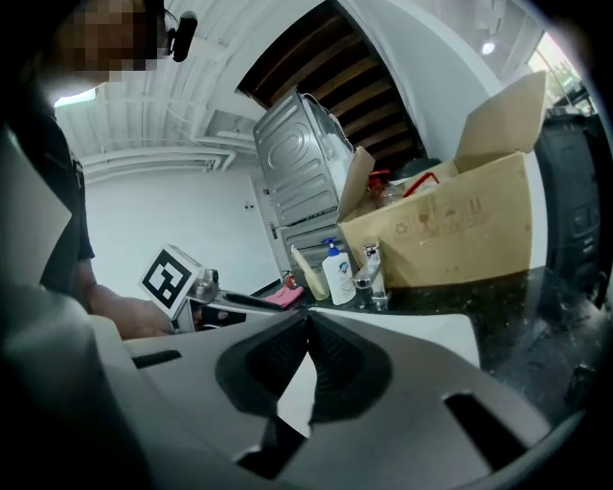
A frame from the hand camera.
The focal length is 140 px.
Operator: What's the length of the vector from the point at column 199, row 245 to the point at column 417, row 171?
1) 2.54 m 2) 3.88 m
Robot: 1
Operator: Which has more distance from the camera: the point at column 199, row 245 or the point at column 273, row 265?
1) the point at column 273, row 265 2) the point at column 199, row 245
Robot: 1
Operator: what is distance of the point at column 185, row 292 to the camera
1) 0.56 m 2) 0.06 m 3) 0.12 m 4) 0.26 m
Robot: 3
